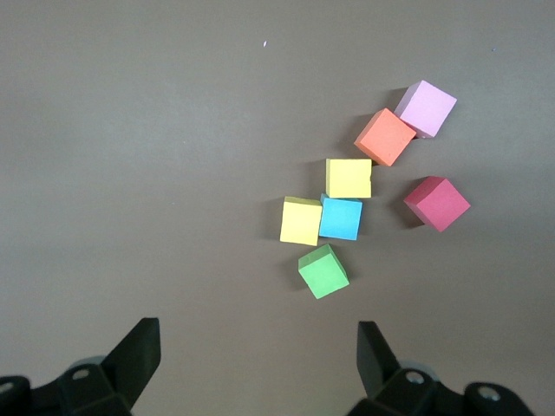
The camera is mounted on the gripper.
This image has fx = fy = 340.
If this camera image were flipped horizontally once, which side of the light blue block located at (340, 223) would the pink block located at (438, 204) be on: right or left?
Left.
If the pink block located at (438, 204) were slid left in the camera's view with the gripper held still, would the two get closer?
Yes.
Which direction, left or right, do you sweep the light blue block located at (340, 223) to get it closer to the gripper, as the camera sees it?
Left.
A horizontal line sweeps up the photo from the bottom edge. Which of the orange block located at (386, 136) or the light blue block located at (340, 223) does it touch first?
The light blue block.
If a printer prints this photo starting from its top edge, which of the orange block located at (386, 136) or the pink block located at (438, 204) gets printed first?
The orange block.
